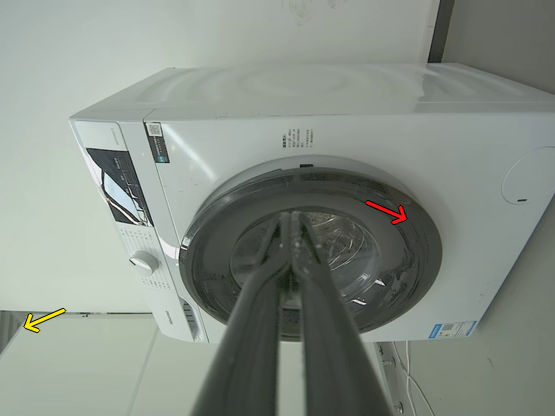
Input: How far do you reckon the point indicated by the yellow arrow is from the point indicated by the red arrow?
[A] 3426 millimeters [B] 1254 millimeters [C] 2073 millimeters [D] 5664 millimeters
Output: [C]
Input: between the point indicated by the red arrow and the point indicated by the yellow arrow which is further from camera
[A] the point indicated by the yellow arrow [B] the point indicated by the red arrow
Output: [A]
